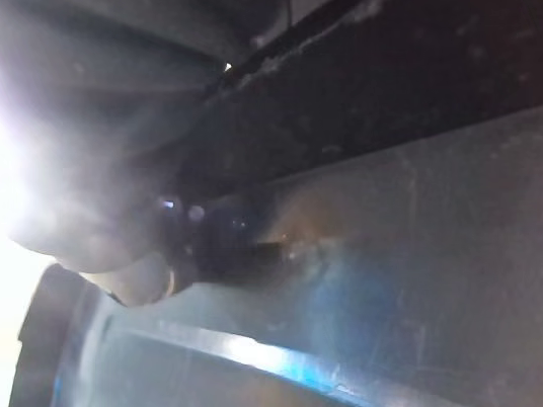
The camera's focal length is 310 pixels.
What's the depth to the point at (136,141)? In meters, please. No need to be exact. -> 0.07m.
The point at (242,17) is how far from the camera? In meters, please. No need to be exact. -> 0.06m.
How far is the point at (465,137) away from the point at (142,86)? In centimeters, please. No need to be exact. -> 10cm.
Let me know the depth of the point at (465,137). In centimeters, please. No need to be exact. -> 11cm.
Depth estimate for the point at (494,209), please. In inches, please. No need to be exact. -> 2in.
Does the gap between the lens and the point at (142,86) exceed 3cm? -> Yes.
